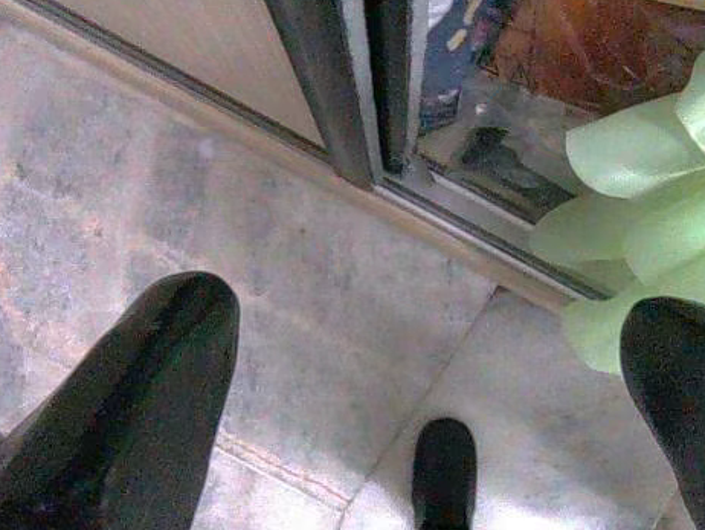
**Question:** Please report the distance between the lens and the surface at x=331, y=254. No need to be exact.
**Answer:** Maybe 0.68 meters.

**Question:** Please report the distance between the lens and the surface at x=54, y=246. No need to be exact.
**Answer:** Maybe 0.71 meters.

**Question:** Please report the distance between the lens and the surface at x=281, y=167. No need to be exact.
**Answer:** Maybe 0.69 meters.

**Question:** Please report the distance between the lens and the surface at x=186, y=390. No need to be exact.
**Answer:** Maybe 0.08 meters.

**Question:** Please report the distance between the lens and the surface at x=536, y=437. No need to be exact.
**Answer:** Maybe 0.64 meters.

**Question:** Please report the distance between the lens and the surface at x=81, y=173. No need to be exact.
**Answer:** Maybe 0.71 meters.

